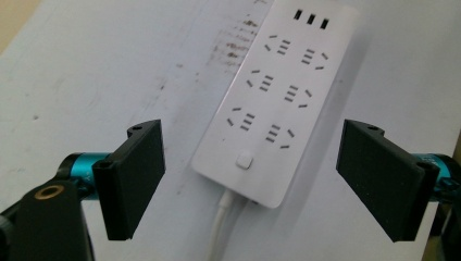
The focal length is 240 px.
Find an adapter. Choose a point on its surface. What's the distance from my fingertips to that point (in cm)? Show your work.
Where the fingertips would meet: pixel (250, 146), depth ≈ 11.4 cm
Adapter: pixel (251, 146), depth ≈ 21.1 cm
Ahead = object depth - fingertip depth = 21.1 - 11.4 = 9.7 cm
Right of the fingertips ≈ 0.9 cm
Down from the fingertips ≈ 0.7 cm
Straight-line distance = √(ahead² + right² + down²) = √(9.7² + 0.9² + 0.7²) = 9.8 cm
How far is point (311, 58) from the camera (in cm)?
22.7
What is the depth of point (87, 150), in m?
0.252
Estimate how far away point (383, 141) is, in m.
0.083
